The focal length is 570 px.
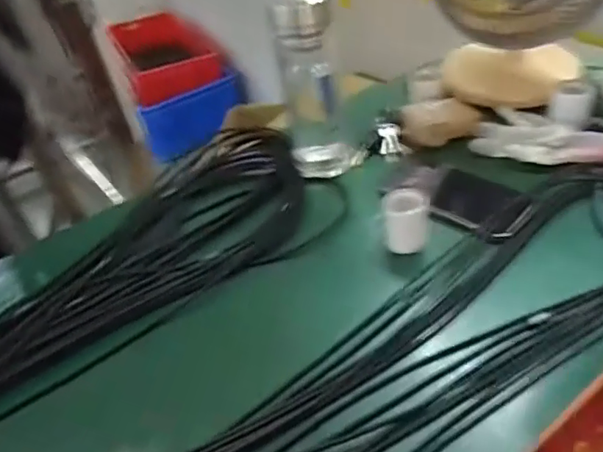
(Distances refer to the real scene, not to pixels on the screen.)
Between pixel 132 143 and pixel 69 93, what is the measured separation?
0.575 feet

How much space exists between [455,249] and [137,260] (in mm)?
319

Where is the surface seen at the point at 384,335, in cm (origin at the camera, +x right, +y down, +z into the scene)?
(7.0, 9.3, 47.4)

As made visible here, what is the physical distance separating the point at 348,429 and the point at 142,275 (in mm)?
273

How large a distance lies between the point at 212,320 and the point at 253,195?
17.4 cm

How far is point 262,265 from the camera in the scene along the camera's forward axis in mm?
582

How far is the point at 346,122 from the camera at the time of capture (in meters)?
0.69

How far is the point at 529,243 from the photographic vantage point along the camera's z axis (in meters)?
0.53

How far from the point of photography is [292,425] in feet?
1.40

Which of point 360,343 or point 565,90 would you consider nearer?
point 360,343

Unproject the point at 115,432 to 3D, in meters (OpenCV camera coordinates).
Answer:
(-0.146, 0.165, 0.475)

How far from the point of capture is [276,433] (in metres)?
0.42

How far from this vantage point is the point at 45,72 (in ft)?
3.51

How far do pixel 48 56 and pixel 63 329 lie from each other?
691 millimetres

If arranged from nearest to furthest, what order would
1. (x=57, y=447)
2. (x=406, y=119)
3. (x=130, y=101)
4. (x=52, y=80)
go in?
1. (x=57, y=447)
2. (x=406, y=119)
3. (x=52, y=80)
4. (x=130, y=101)

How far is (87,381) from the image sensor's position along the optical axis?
509 mm

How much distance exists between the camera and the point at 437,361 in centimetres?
45.1

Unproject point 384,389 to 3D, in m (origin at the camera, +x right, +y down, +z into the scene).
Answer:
(0.066, 0.128, 0.440)

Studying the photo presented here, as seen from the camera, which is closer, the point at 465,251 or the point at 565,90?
the point at 465,251

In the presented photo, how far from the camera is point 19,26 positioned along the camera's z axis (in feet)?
3.54

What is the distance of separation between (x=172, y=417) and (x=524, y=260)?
0.35 meters

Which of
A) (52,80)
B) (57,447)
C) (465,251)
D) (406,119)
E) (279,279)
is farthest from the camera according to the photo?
(52,80)

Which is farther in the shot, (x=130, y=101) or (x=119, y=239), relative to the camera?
(x=130, y=101)
